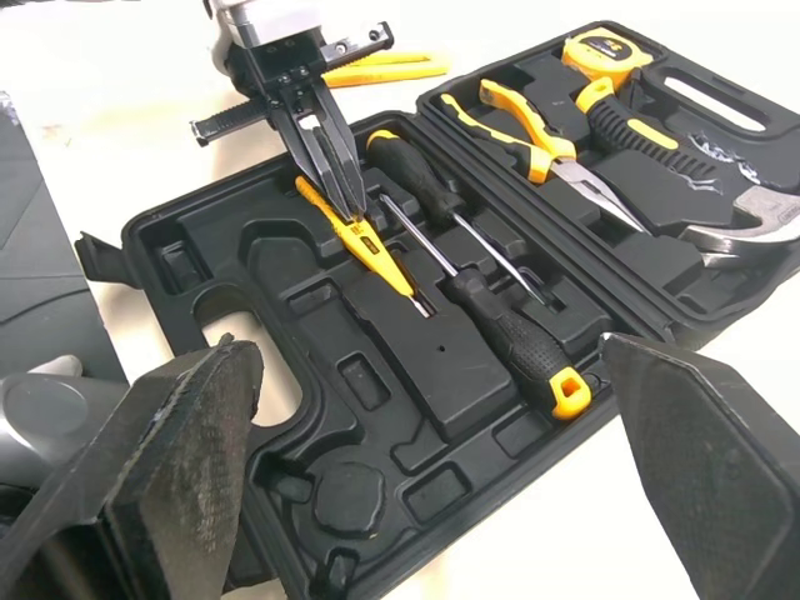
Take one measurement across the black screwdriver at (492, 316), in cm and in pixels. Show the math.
Actual size: about 12.2 cm
Endpoints: (416, 240), (584, 407)
Size in the image = sqrt((584 - 416)^2 + (407 - 240)^2) = 237 px
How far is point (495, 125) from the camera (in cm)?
31.9
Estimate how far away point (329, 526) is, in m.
0.188
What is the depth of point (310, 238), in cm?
27.6
